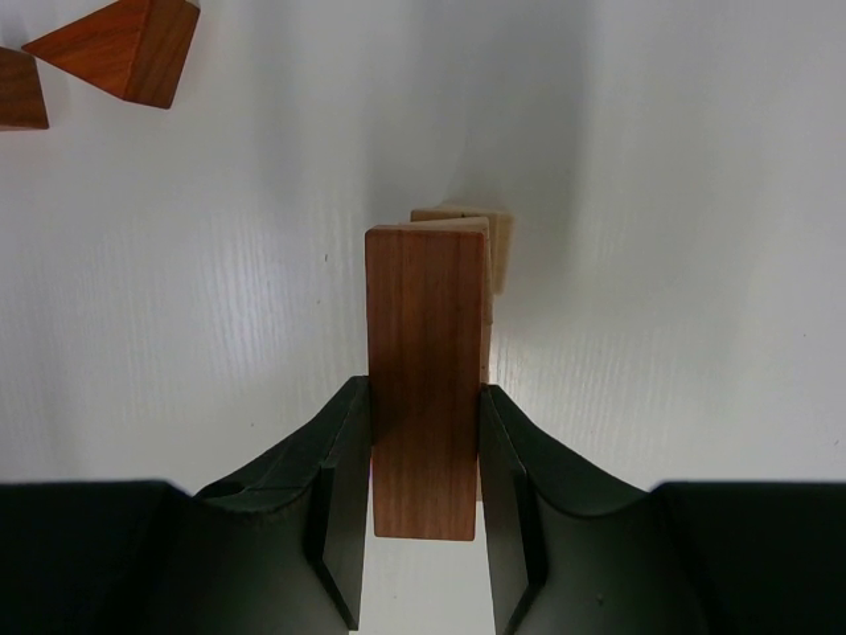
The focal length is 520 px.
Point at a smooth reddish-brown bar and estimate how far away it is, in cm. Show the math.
Location: (424, 274)
Edges: (370, 381), (478, 385)
Size in pixels = sqrt((478 - 370)^2 + (385 - 381)^2) = 108 px
Real size ≈ 2.8 cm
Depth = focal length * real size / size in pixels = 520 * 2.8 / 108 = 13.5 cm
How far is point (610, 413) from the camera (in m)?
0.233
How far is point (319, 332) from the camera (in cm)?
23.6
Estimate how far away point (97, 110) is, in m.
0.219
